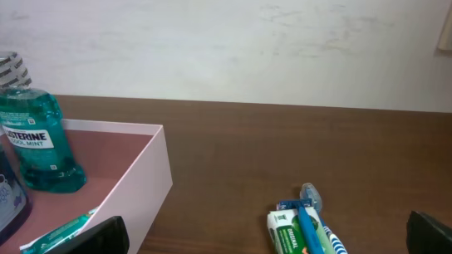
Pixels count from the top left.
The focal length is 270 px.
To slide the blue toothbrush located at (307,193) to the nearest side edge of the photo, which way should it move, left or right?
right
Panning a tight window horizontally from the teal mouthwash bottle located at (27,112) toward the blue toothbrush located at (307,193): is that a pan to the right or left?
right
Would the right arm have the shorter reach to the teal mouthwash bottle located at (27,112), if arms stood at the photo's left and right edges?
no
